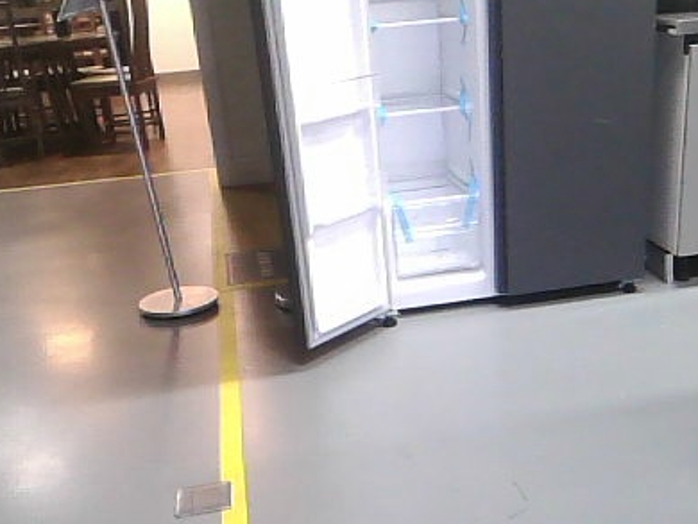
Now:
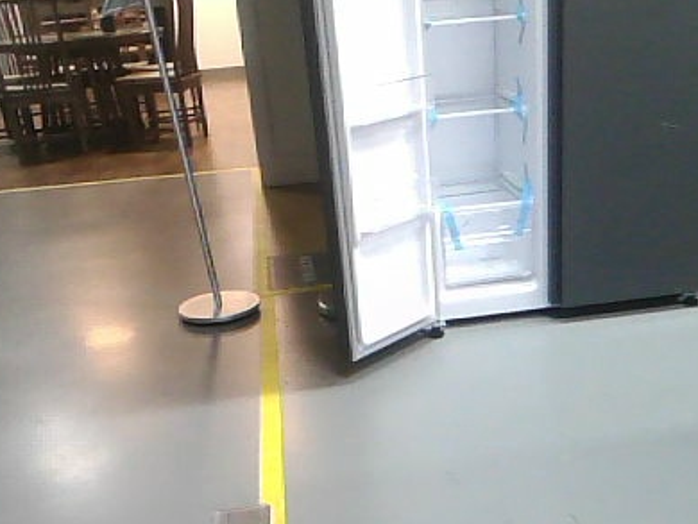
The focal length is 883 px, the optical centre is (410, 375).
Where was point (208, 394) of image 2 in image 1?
[169, 383]
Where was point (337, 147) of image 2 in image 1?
[289, 143]
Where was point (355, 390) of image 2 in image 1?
[311, 376]
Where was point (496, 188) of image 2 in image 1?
[444, 183]
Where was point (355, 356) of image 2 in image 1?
[311, 343]
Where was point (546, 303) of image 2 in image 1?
[494, 291]
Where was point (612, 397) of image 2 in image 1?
[554, 377]
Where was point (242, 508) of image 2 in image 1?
[204, 486]
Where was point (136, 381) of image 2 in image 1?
[98, 373]
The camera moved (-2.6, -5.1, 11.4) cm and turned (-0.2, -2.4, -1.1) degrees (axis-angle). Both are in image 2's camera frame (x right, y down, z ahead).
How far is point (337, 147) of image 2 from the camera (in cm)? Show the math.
In image 1: (289, 143)
Lens distortion: small
With the camera's turn undone = (289, 143) rotated by (0.2, 2.4, 1.1) degrees = (331, 139)
Disparity in y = 139 - 147 = -8 px, too small to triangulate
Estimated depth: about 211.9 cm
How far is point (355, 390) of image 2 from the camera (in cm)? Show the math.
In image 1: (311, 376)
Lens distortion: small
With the camera's turn undone = (311, 376) rotated by (0.2, 2.4, 1.1) degrees = (348, 371)
Disparity in y = 371 - 390 = -19 px
Pixels from centre = 371 - 375 = -4 px
Depth = (focal length * move down - pixels from centre * move ahead) / disparity = (883 * (-5.1) - (-4) * 11.4) / (-19) = (-4503.3 - (-45.6)) / (-19) = -4457.7 / (-19) = 234.6 cm
